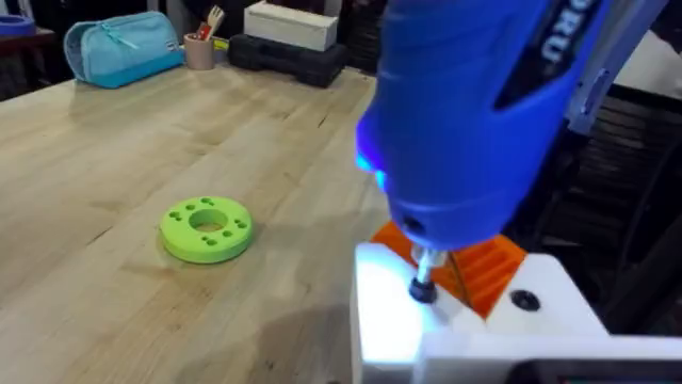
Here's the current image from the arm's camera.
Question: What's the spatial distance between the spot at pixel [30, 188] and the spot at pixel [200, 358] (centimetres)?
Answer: 28.8

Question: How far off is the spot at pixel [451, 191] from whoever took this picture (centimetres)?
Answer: 12.3

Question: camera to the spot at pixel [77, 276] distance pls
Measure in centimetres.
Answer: 33.0

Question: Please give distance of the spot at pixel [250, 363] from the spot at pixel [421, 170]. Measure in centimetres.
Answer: 23.5

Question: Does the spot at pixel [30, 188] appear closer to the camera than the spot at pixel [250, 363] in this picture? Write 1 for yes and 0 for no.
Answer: 0

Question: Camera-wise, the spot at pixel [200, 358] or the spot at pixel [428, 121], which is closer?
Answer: spot at pixel [428, 121]

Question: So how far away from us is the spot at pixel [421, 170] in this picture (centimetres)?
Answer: 12.1

